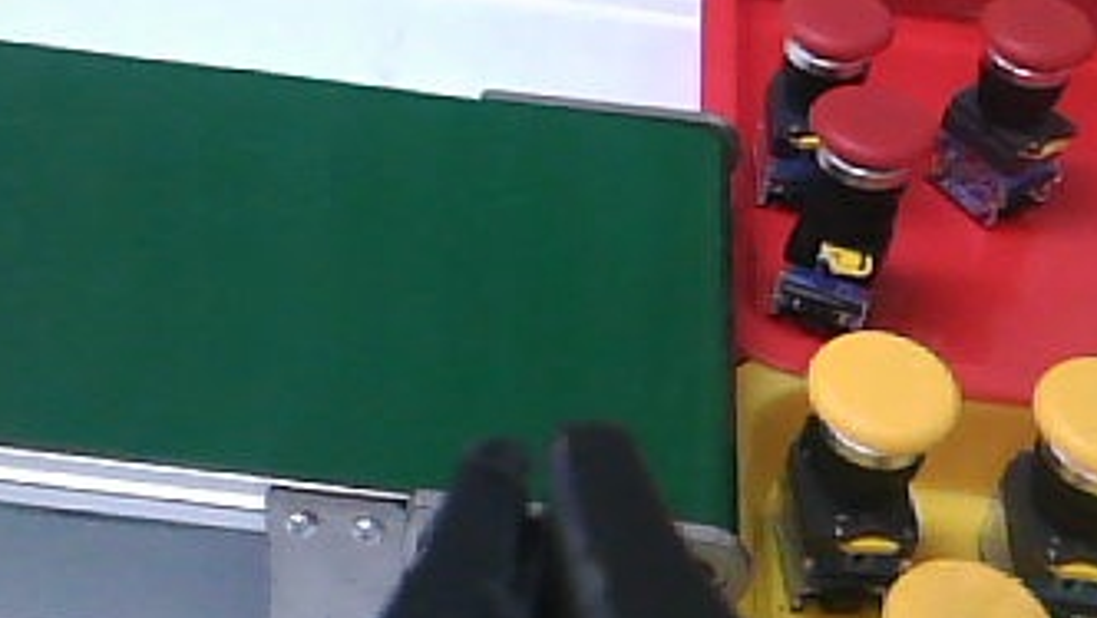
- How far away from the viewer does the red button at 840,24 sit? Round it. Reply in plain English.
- From the lens, the red button at 840,24 is about 21 in away.
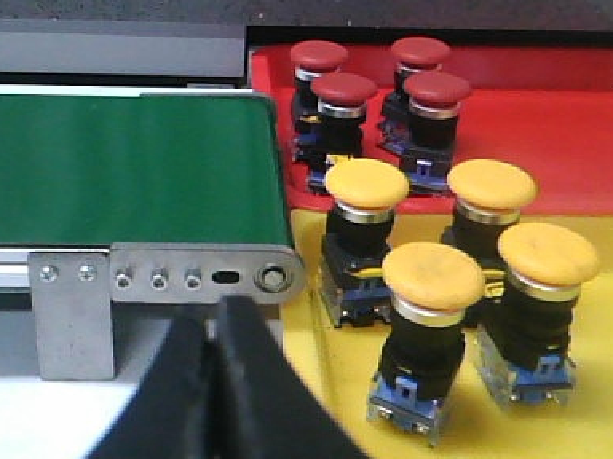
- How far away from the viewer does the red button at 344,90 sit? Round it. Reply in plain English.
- From the lens, the red button at 344,90 is about 18 in away.
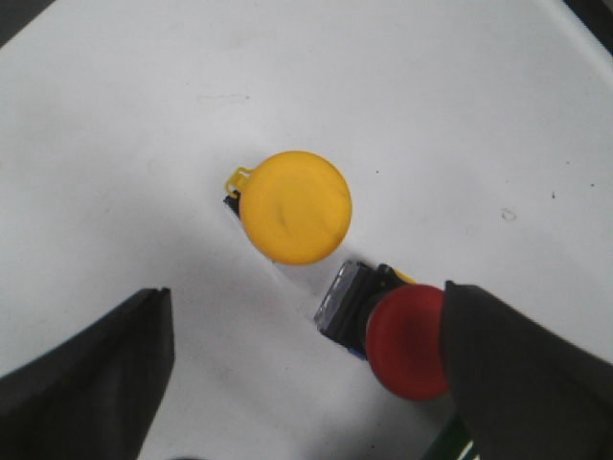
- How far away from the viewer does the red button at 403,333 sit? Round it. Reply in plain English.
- From the lens, the red button at 403,333 is about 6 in away.
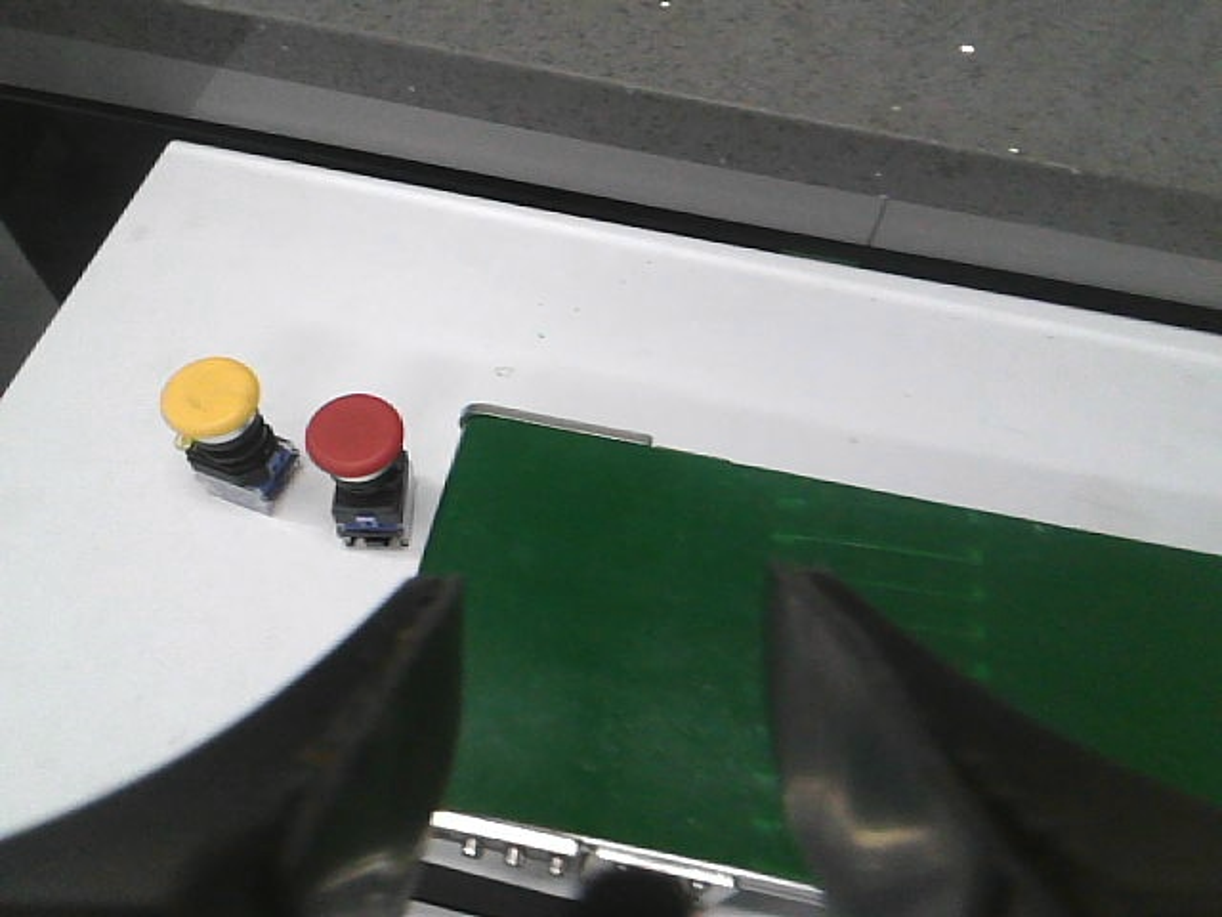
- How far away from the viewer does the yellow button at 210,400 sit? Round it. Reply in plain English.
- From the lens, the yellow button at 210,400 is about 15 in away.
